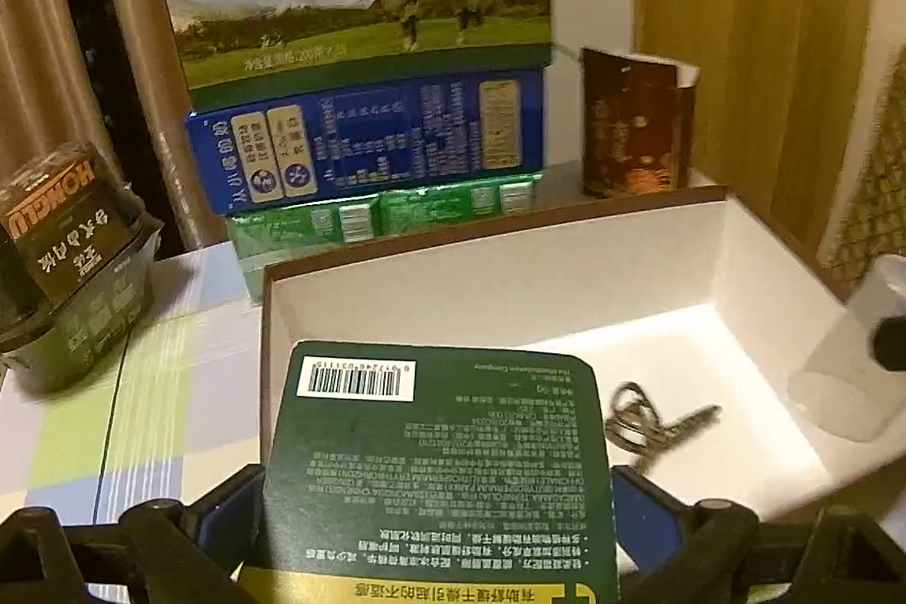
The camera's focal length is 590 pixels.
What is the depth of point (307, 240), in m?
0.485
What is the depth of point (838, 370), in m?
0.193
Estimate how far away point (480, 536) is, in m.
0.133
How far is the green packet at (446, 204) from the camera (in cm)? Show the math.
True span ≈ 12.8 cm
Edge pixels: (381, 215), (535, 191)
Apparent span = √((535 − 381)² + (215 − 191)²) = 156 px
Distance = focal length × true span / apparent span = 590 × 12.8 / 156 = 48.4 cm
